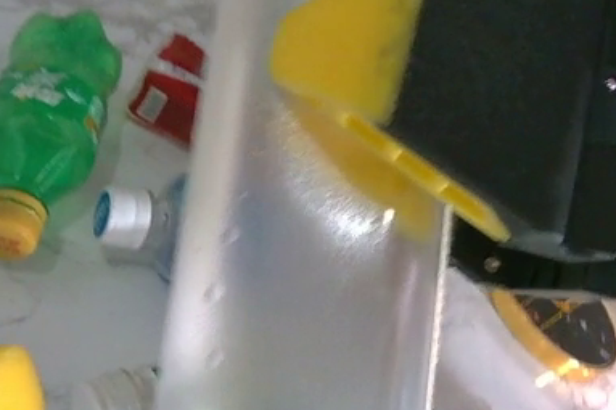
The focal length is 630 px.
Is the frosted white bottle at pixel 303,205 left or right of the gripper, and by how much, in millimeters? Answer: Just about 11 millimeters left.
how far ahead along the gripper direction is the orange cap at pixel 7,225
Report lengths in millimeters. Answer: Approximately 165 millimeters.
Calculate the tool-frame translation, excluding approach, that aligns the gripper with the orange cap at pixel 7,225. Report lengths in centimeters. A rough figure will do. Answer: Go 16 centimeters left and 8 centimeters down.
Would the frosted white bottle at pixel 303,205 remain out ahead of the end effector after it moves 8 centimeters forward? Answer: nope
